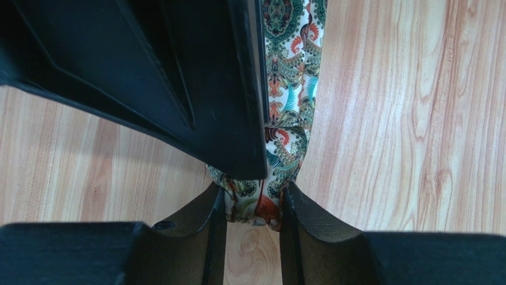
0.62 inches forward along the gripper axis — would that still leave it short of the flamingo-print necktie?
A. No B. Yes
=> B
How far to the left or right of where the gripper is pointing is the flamingo-print necktie?
=> 0.7 inches to the right.
